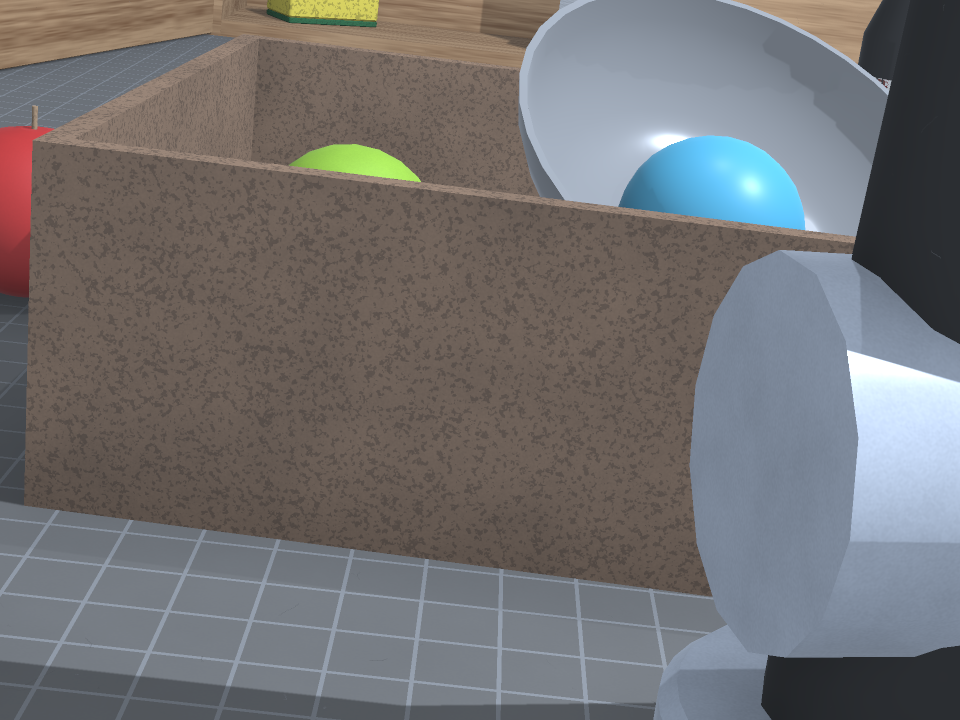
Can you measure pixel (401,44) to pixel (839,238)? In cm, please. Number only.
122.0
How much more depth does pixel (506,5) have than pixel (216,150)? In cm, please. Number only.
109.6
Could you estimate how far pixel (554,263) is from the camera? In cm, please. Number only.
47.0
please estimate depth for pixel (401,44)
In cm, please. Number only.
163.5
camera to pixel (839,238) distance pls
In cm, please. Number only.
46.6
